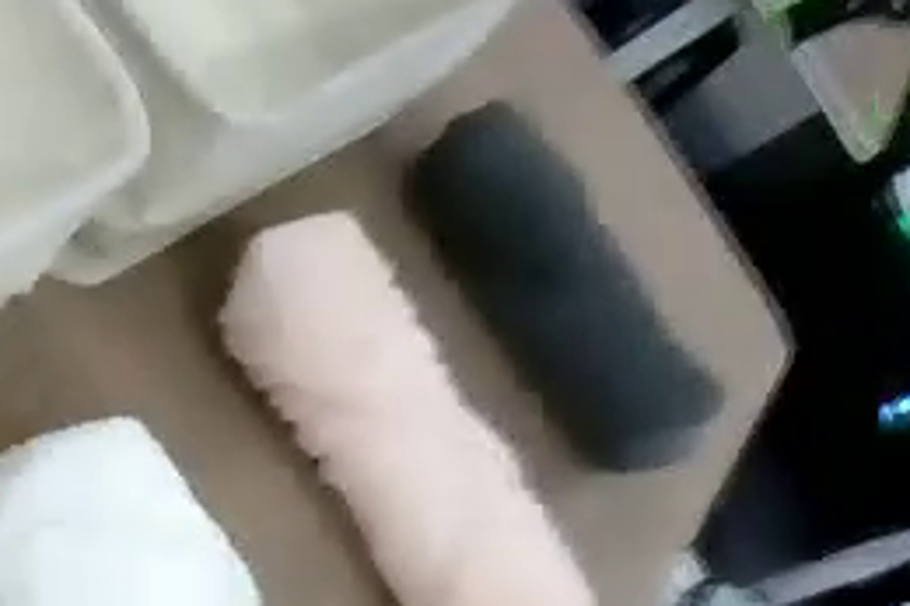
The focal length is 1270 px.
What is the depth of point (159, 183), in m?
0.449
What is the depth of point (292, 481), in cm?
54.2
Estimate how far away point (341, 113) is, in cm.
51.6
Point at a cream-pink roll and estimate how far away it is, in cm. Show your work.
Position in the image: (323, 327)
Opposite edges: (340, 493), (472, 406)
Apparent size = √((472 − 340)² + (493 − 406)²) = 158 px
Physical size ≈ 6.5 cm
Distance from the camera = focal length × physical size / apparent size = 1270 × 6.5 / 158 = 52.2 cm
